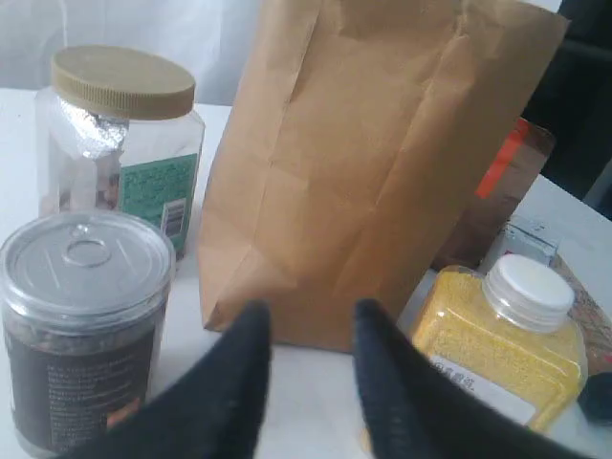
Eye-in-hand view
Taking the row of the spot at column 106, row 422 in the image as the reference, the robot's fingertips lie above it.
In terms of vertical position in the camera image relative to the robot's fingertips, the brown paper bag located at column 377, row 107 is further up.
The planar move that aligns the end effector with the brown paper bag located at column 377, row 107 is 3.9 cm to the right and 3.2 cm up.
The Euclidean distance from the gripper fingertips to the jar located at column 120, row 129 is 25.1 cm.
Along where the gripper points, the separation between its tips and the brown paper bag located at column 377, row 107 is 16.8 cm.
